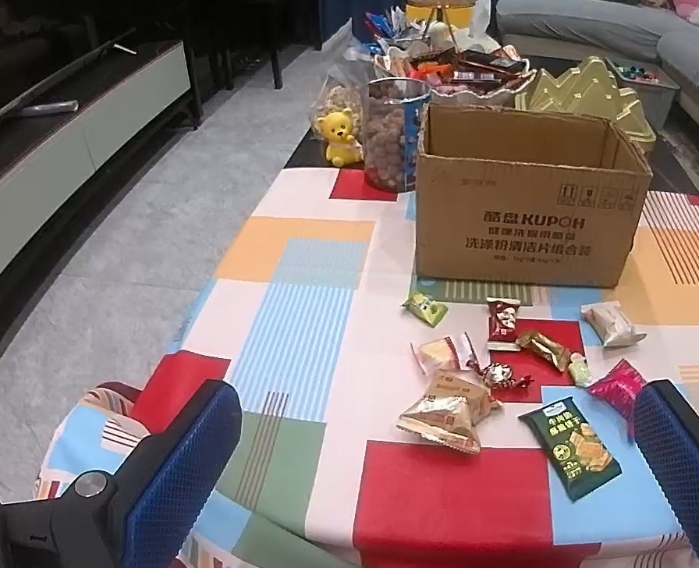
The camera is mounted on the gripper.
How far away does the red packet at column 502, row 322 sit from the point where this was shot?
45 cm
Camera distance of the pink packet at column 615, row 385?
36 cm
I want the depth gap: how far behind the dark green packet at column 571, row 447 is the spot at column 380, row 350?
12 cm
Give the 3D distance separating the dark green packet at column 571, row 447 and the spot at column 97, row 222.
154 cm
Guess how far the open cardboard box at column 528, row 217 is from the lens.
44 cm
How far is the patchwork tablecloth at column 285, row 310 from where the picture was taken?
51 cm
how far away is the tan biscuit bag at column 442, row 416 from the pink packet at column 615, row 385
16 cm
